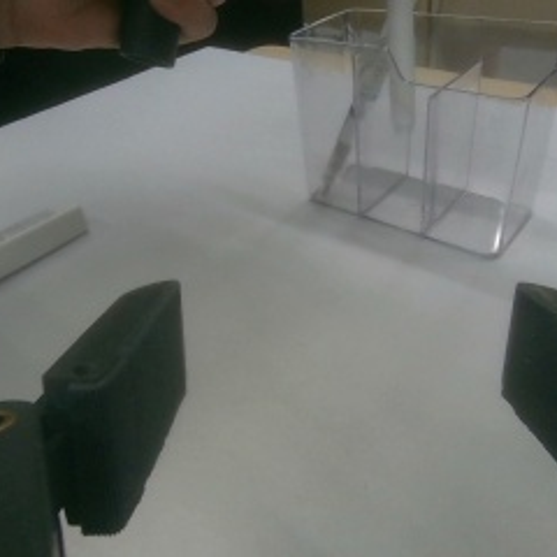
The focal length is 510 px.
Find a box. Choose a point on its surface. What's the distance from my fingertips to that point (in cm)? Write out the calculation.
Where the fingertips would meet: pixel (338, 317), depth ≈ 11.2 cm
Box: pixel (428, 110), depth ≈ 23.6 cm
Ahead = object depth - fingertip depth = 23.6 - 11.2 = 12.4 cm
Right of the fingertips ≈ 5.2 cm
Down from the fingertips ≈ -8.8 cm
Distance = √(ahead² + right² + down²) = √(12.4² + 5.2² + (-8.8)²) = 16.1 cm
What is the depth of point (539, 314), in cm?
8.6
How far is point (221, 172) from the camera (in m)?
0.372
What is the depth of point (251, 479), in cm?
18.6
